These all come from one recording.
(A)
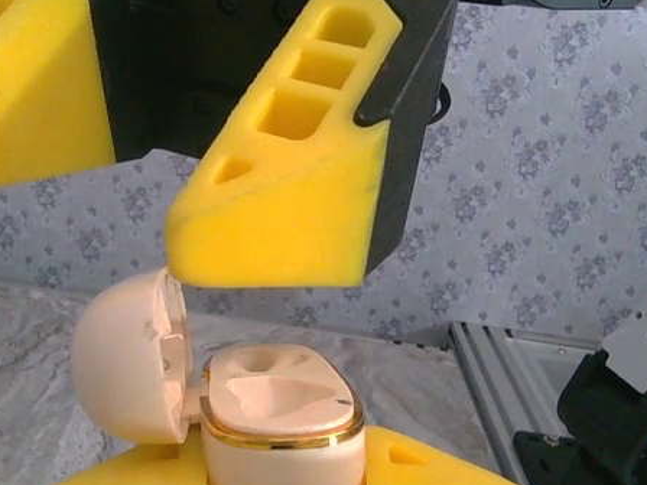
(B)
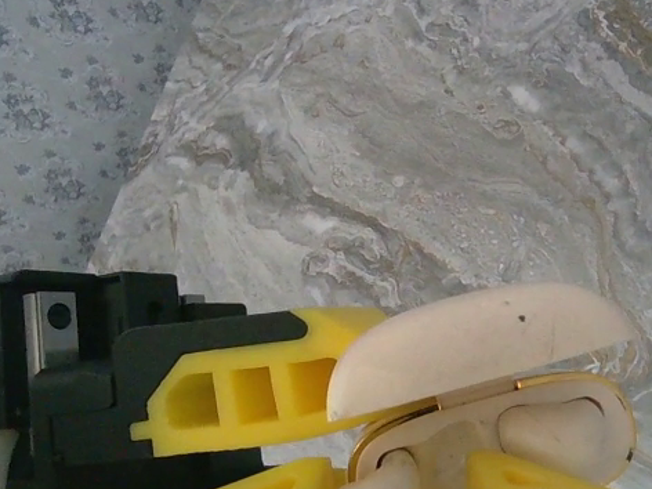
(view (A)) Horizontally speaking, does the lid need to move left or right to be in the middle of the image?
right

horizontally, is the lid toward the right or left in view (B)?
right

